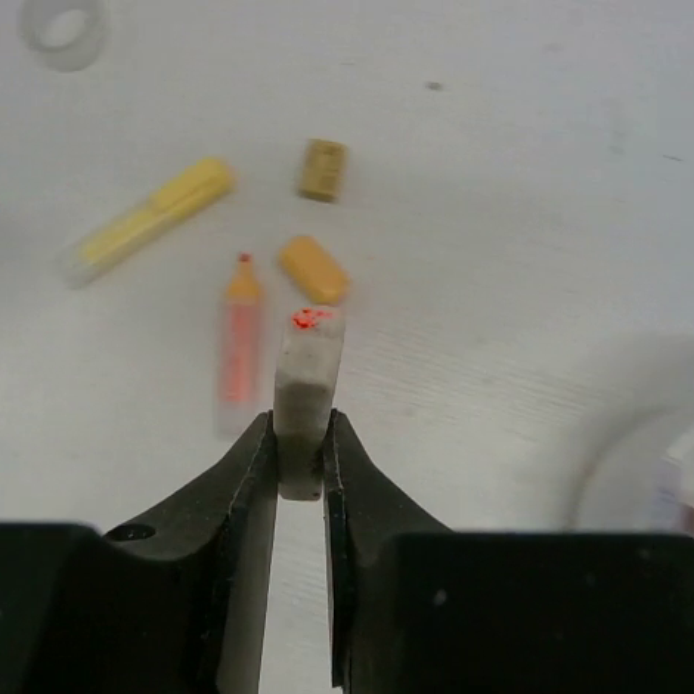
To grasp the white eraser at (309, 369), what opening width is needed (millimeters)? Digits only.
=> 12
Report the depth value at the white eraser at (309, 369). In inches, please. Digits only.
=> 4.4
